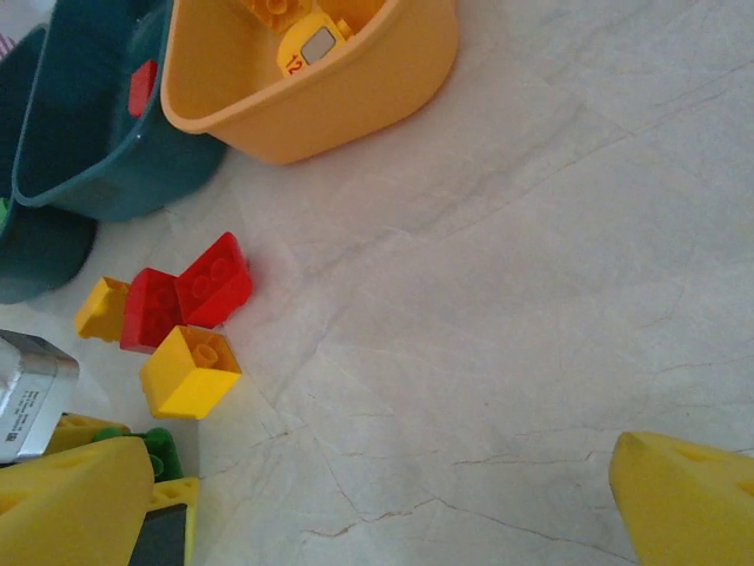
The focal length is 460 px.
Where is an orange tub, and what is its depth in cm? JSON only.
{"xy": [377, 83], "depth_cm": 20.6}
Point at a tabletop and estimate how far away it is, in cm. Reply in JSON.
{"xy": [530, 295], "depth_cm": 18.4}
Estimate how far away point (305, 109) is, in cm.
21.6
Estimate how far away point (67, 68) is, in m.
0.381
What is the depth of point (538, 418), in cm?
17.0
